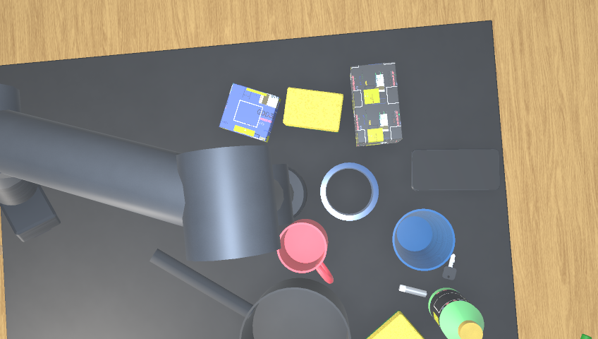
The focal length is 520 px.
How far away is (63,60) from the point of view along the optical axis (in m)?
0.925

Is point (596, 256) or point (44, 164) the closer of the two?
point (44, 164)

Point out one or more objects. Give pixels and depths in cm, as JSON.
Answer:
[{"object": "mug", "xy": [304, 248], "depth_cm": 87.8}, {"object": "box", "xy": [249, 112], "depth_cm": 86.7}, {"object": "key", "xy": [450, 269], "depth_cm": 85.9}]

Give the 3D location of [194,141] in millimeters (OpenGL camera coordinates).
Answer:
(-179, 48, -902)

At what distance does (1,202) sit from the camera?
574mm

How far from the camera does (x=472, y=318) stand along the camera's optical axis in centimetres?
72.3

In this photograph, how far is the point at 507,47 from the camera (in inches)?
70.35

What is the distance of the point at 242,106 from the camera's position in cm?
86.8

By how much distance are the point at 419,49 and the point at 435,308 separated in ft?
1.385

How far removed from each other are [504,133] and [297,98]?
1.164 m

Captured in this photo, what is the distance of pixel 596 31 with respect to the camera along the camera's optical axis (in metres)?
1.765

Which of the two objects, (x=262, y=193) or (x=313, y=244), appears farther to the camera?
(x=313, y=244)

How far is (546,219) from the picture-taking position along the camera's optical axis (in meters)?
1.760

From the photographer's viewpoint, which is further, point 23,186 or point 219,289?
point 219,289

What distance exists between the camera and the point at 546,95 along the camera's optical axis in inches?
69.77

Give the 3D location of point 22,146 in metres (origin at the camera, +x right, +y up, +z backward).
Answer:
(-0.227, 0.019, -0.429)

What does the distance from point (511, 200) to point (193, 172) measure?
5.277ft

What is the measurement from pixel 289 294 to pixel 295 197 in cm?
16.6
